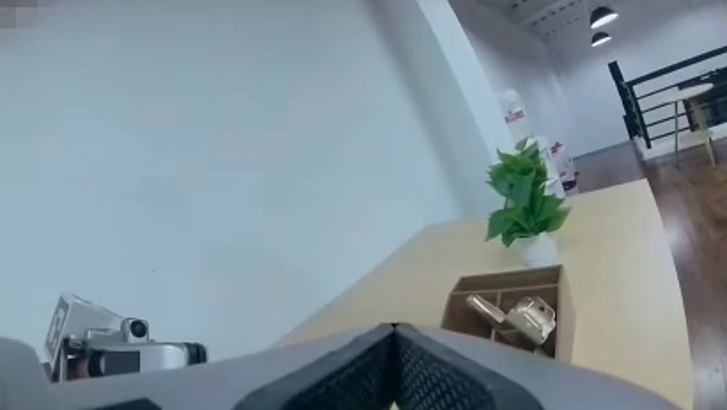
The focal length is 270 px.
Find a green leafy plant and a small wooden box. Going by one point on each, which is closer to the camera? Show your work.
Green leafy plant: at (529, 213), depth ≈ 52.7 cm
Small wooden box: at (500, 290), depth ≈ 41.7 cm
Depths: 41.7 < 52.7
Answer: small wooden box
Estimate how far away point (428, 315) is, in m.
0.626
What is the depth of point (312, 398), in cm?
6.1
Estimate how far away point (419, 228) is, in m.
1.315
